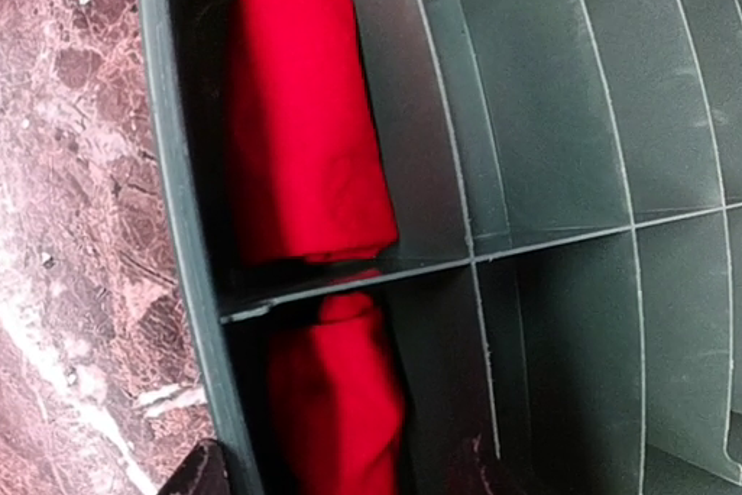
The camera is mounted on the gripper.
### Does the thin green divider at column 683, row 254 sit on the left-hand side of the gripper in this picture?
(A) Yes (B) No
(B) No

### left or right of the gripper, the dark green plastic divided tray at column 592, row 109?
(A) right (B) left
(A) right

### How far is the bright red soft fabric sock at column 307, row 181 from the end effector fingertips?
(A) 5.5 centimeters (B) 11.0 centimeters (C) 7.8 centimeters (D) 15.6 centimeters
(C) 7.8 centimeters

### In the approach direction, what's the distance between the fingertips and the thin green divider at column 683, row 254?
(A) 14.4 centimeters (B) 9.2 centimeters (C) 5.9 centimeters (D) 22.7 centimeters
(B) 9.2 centimeters

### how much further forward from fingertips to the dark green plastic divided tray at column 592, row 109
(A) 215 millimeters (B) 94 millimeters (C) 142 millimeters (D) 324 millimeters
(B) 94 millimeters

